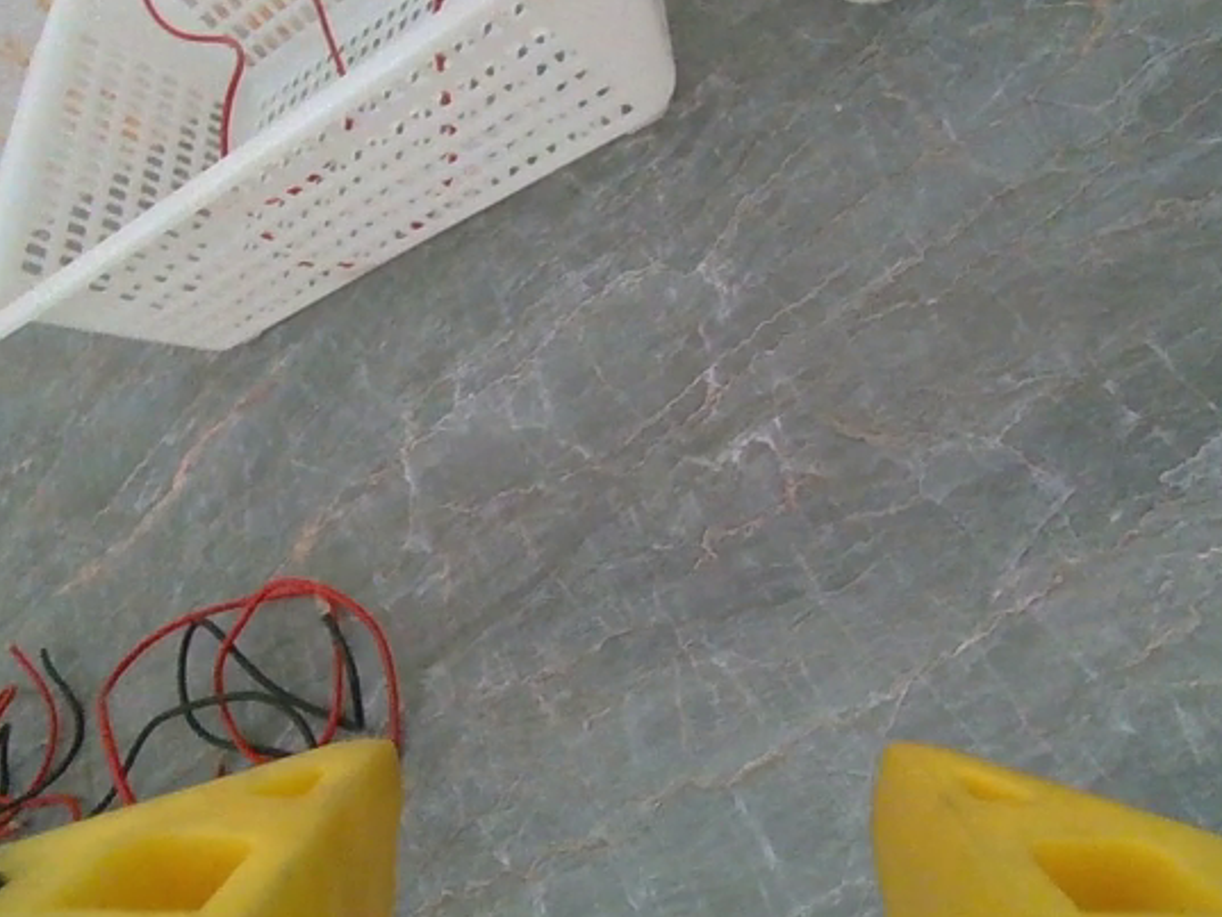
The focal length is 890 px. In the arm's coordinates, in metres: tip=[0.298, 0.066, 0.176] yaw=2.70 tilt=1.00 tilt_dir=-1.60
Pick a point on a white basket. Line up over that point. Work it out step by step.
White basket: at (453, 58)
Where the gripper would land: (978, 824)
Error right in the picture ≈ -0.102 m
Error up in the picture ≈ 0.218 m
Picture right, in the arm's axes = (cos(yaw), sin(yaw)) = (cos(2.70), sin(2.70)) = (-0.904, 0.427)
Picture up, in the arm's axes = (-sin(yaw), cos(yaw)) = (-0.427, -0.904)
Move = error right × picture right + error up × picture up = -0.102 × (-0.904, 0.427) + 0.218 × (-0.427, -0.904) = (-0.001, -0.241) m
Goal = tip + move = (0.298, 0.066) + (-0.001, -0.241) = (0.297, -0.175) m
Length of the move = √((-0.001)² + (-0.241)²) = 0.241 m
Lined up to begin with (within 0.02 m)? 0.241 ≥ 0.02, so no
